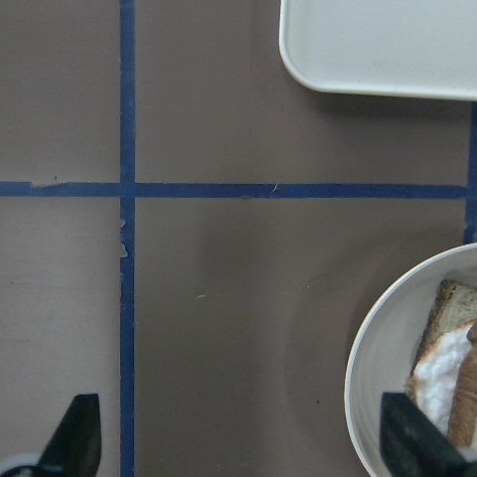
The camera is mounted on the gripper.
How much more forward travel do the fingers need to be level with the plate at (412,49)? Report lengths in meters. 0.17 m
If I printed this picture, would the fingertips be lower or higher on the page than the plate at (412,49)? Lower
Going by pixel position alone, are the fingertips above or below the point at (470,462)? Above
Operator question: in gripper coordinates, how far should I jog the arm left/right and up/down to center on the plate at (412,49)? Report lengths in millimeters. Right by 130 mm and up by 169 mm
